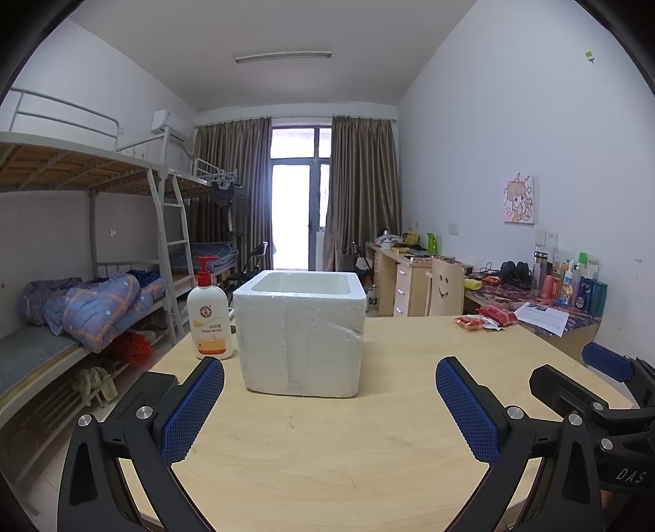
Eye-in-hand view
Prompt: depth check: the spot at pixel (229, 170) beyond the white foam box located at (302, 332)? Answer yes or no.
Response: yes

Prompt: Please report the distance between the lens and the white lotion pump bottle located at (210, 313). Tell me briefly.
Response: It's 0.40 metres away.

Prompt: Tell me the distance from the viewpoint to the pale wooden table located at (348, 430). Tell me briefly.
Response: About 0.28 metres.

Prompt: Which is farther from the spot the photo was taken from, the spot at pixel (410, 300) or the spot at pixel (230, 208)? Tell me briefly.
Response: I'd go with the spot at pixel (230, 208).

